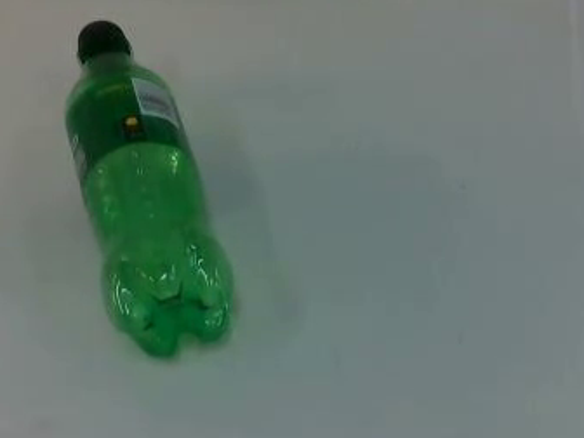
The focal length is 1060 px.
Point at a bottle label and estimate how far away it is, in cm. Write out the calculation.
Location: (124, 110)
Edge pixels: (70, 139), (175, 107)
Apparent size = sqrt((175 - 70)^2 + (139 - 107)^2) = 110 px
True size: about 5.6 cm
Depth = focal length * true size / apparent size = 1060 * 5.6 / 110 = 54.0 cm
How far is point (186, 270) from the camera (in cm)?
48.5
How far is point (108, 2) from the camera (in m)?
0.722
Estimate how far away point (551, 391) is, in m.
0.494
